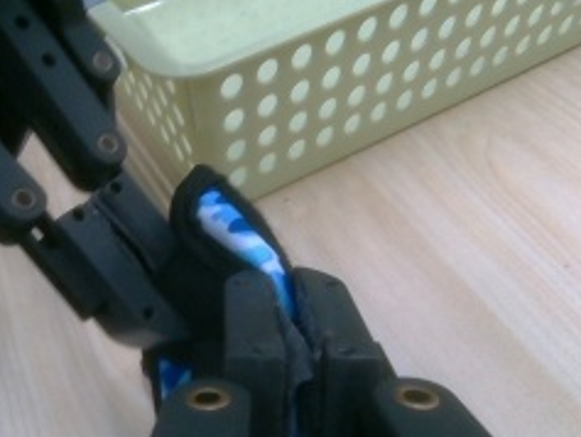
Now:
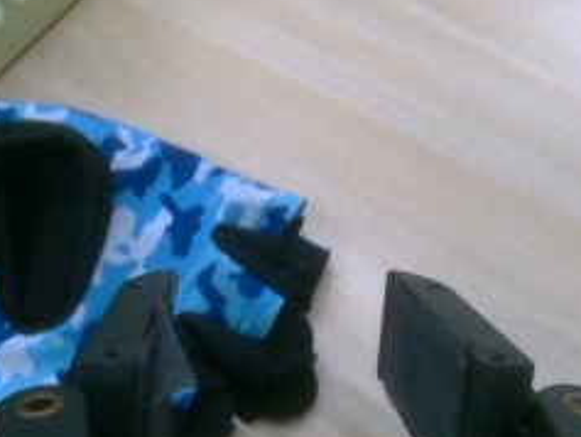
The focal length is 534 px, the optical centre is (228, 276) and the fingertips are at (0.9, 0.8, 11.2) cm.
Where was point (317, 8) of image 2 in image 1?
[544, 266]
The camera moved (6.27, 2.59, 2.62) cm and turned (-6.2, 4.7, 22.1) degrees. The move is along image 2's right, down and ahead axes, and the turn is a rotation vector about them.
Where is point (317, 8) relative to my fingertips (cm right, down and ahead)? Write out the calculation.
Same point in image 1: (544, 266)
Lens distortion: small
Without the rotation = (544, 266) rotated by (6.2, -4.7, -22.1) degrees = (457, 103)
Shift in x = 457 - 317 = 140 px
Pixels from centre = 457 - 228 = 229 px
Depth = (focal length · move right - pixels from centre · move ahead) / shift = (534 · 6.27 - 229 · 2.62) / 140 = (3348.18 - 599.98) / 140 = 2748.2 / 140 = 19.6 cm
Right of the camera = (x - centre x) · depth / focal length = (317 - 228) · 19.6 / 534 = 3.3 cm
Down from the camera = (y - centre y) · depth / focal length = (8 - 276) · 19.6 / 534 = -9.8 cm
From the fingertips = (right, down, depth) - fingertips = (3.3, -9.8, 19.6) - (0.9, 0.8, 11.2) = (2.4, -10.6, 8.4) cm
Would closing now pinch that exact spot? no
